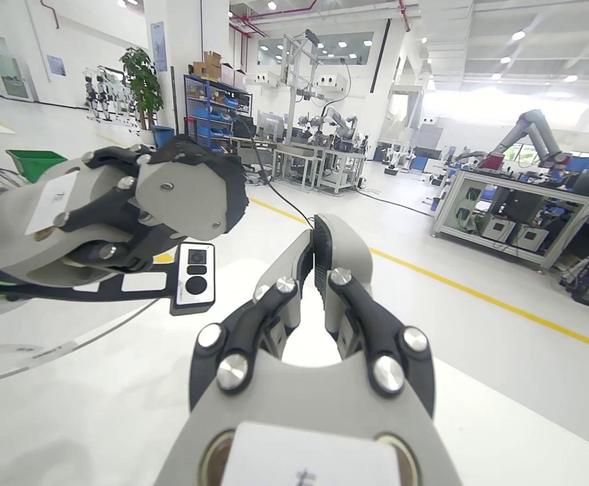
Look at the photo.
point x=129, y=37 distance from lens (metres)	4.94
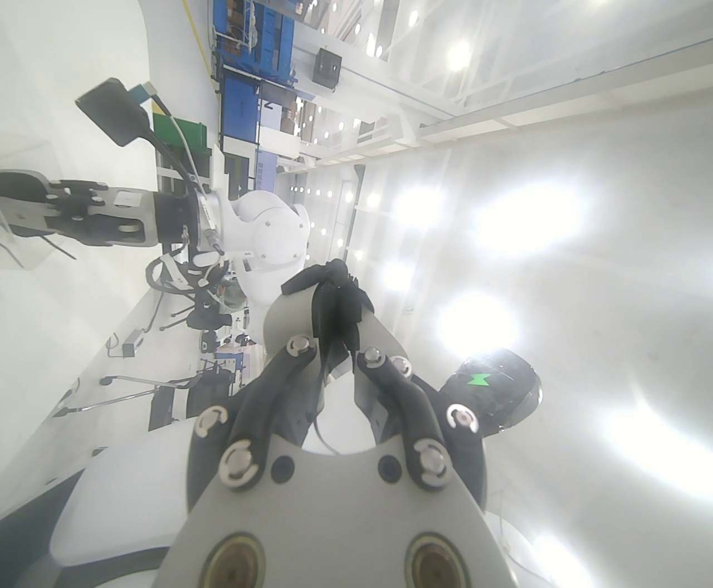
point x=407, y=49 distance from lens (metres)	4.08
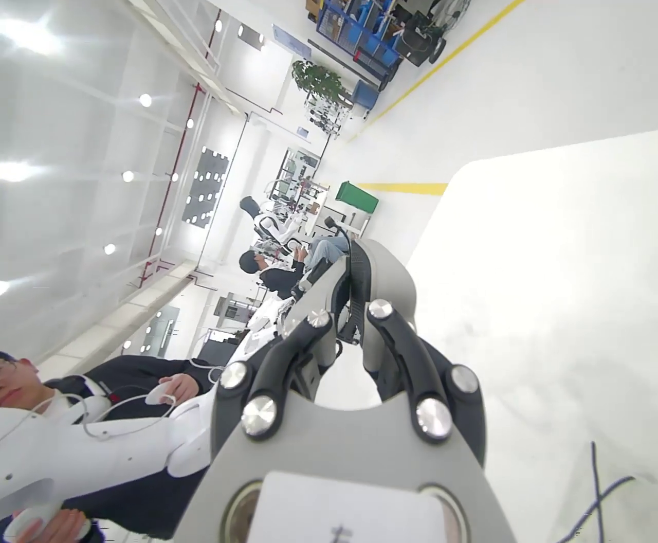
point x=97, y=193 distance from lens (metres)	4.21
